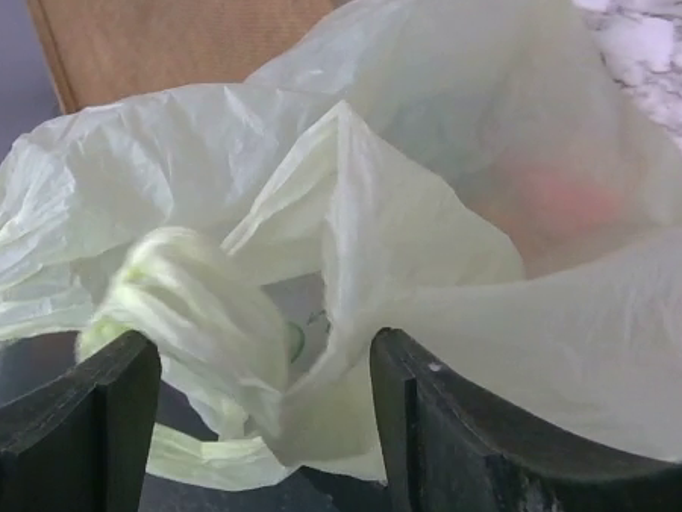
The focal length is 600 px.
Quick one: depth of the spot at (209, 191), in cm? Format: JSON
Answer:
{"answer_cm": 19.2}
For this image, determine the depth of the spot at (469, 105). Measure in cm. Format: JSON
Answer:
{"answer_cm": 34.4}
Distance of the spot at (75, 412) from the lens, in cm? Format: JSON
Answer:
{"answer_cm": 8.7}
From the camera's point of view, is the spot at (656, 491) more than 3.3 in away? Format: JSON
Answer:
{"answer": false}
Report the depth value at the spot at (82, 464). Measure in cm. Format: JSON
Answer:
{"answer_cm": 8.9}
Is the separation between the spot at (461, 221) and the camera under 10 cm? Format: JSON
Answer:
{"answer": false}
